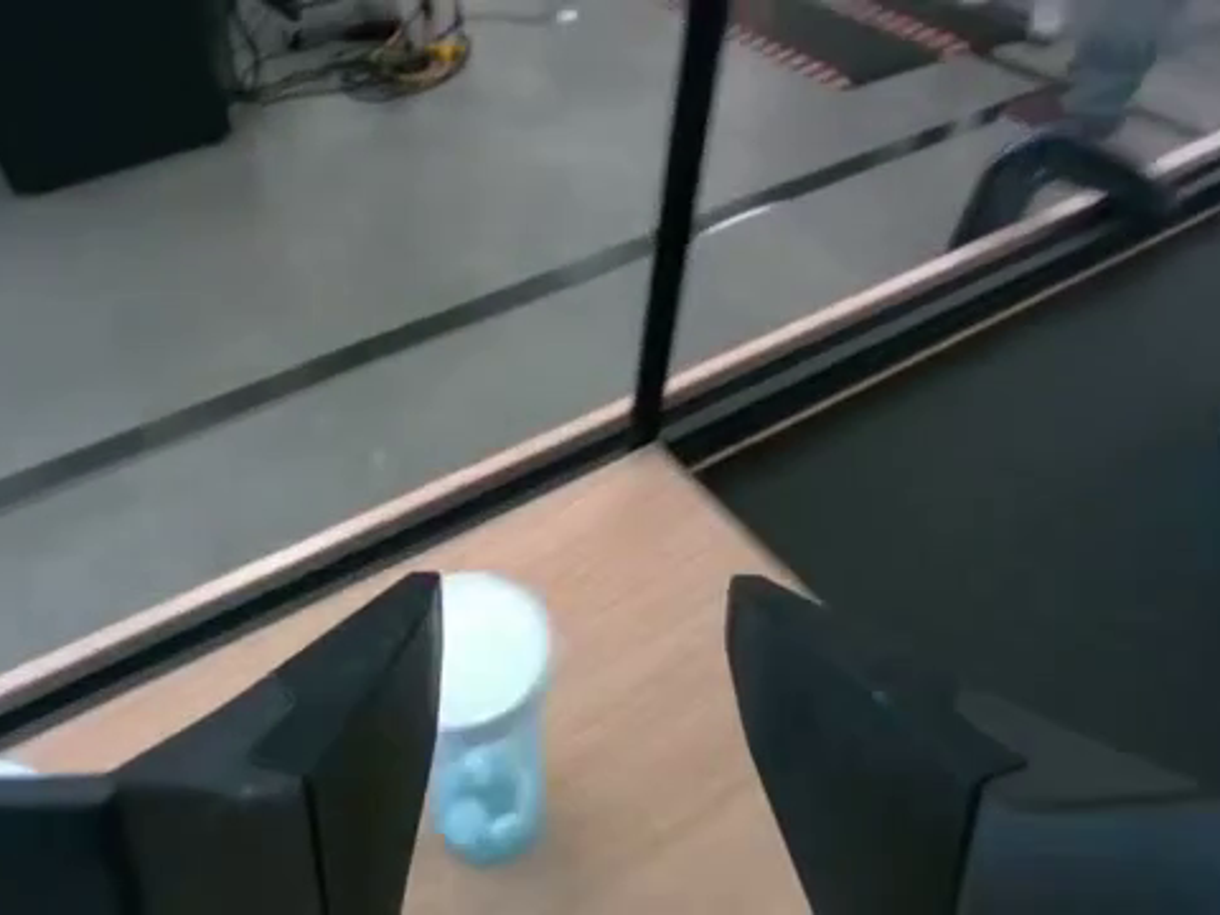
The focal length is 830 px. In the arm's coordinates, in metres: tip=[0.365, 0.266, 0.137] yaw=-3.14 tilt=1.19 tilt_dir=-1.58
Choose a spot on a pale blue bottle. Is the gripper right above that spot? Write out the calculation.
Pale blue bottle: pixel (486, 712)
Where the gripper would land: (557, 854)
Error right in the image: about -0.013 m
Error up in the image: about -0.006 m, ignoring height (the point only appears above the landing spot because of the viewpoint)
Image right, in the arm's axes = (cos(yaw), sin(yaw)) = (cos(-3.14), sin(-3.14)) = (-1.000, -0.002)
Image up, in the arm's axes = (-sin(yaw), cos(yaw)) = (0.002, -1.000)
Move = error right * image right + error up * image up = -0.013 * (-1.000, -0.002) + (-0.006) * (0.002, -1.000) = (0.013, 0.006) m
Goal = tip + move = (0.365, 0.266) + (0.013, 0.006) = (0.378, 0.272) m
Distance to move = sqrt(0.013^2 + 0.006^2) = 0.014 m
Lined up (within 0.02 m)? 0.014 < 0.02, so yes
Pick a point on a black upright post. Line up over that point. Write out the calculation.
Black upright post: pixel (684, 204)
Where the gripper would land: (557, 854)
Error right in the image: about 0.027 m
Error up in the image: about 0.105 m
Image right, in the arm's axes = (cos(yaw), sin(yaw)) = (cos(-3.14), sin(-3.14)) = (-1.000, -0.002)
Image up, in the arm's axes = (-sin(yaw), cos(yaw)) = (0.002, -1.000)
Move = error right * image right + error up * image up = 0.027 * (-1.000, -0.002) + 0.105 * (0.002, -1.000) = (-0.027, -0.105) m
Goal = tip + move = (0.365, 0.266) + (-0.027, -0.105) = (0.338, 0.161) m
Distance to move = sqrt((-0.027)^2 + (-0.105)^2) = 0.108 m
Lined up to begin with (within 0.02 m)? 0.108 >= 0.02, so no
